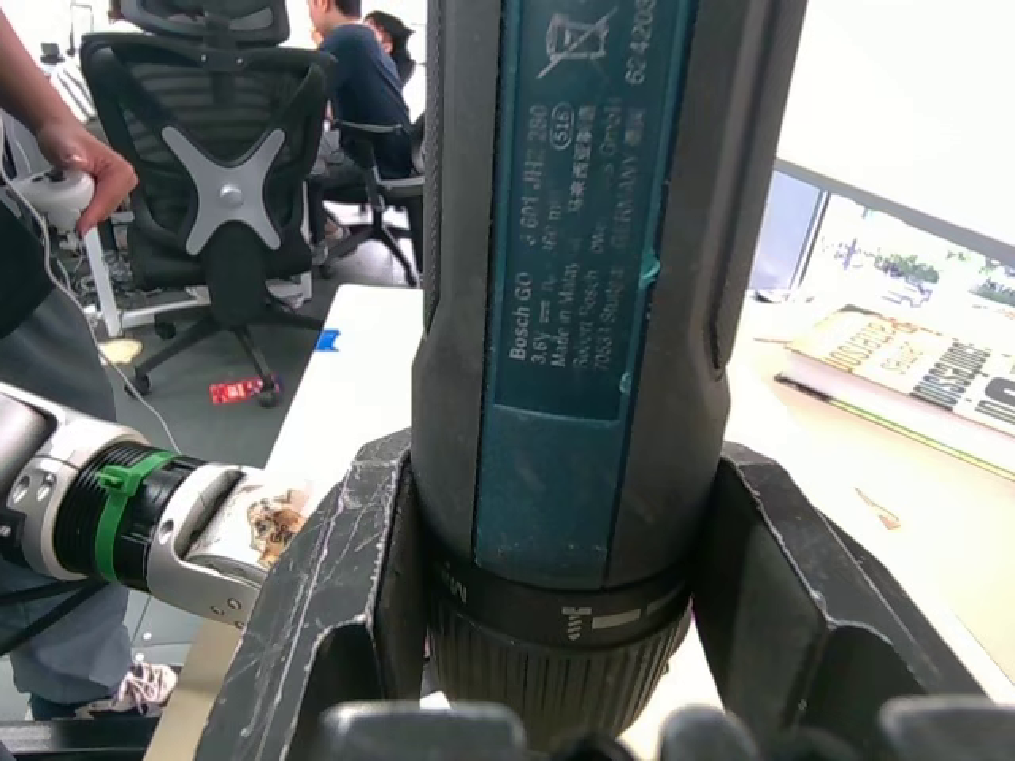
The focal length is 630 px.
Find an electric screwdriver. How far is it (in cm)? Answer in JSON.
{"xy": [605, 130], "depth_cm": 5.6}
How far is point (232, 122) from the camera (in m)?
1.31
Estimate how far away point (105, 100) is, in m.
1.17
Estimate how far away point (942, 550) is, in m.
0.37
